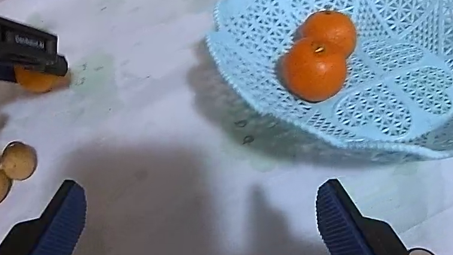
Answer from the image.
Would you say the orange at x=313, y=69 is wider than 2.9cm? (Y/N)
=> Y
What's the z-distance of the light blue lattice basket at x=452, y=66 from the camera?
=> The light blue lattice basket at x=452, y=66 sits about 20.9cm away.
